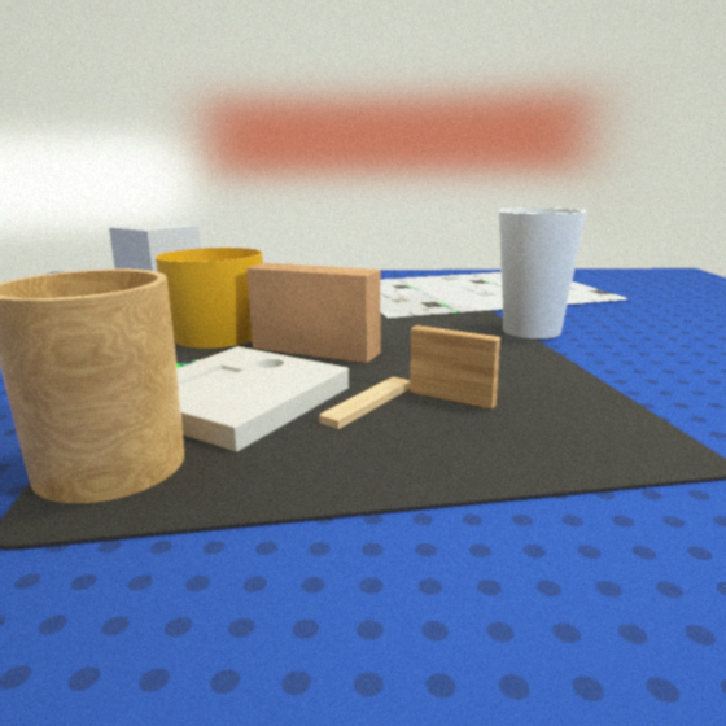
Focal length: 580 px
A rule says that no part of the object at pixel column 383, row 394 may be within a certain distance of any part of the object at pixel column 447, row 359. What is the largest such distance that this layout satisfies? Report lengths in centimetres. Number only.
0.4
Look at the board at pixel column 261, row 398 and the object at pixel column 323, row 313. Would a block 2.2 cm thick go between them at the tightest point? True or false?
True.
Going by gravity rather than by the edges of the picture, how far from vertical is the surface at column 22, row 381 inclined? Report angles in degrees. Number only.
1
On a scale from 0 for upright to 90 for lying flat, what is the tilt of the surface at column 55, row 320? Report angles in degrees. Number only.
0
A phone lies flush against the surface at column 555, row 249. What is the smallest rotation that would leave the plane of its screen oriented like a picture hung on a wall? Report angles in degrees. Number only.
6
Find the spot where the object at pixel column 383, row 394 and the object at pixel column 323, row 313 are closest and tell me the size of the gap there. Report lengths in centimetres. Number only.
5.1
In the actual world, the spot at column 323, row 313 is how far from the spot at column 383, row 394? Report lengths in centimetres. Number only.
11.2
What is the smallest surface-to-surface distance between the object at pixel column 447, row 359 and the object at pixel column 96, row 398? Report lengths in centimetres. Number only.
15.7
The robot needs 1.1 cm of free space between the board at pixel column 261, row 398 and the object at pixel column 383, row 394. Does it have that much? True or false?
True.
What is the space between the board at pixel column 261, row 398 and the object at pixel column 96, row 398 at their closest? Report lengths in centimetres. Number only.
0.7
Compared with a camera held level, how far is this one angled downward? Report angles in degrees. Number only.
19
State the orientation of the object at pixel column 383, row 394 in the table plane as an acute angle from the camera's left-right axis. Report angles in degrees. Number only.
54
